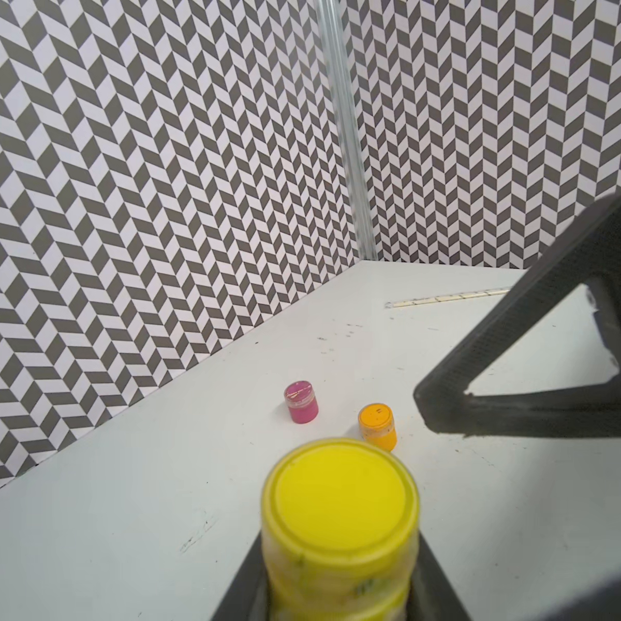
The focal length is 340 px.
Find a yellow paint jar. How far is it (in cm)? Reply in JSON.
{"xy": [338, 570], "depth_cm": 5.8}
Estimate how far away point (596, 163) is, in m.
0.520
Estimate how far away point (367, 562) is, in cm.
5.8
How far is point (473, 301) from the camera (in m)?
0.537
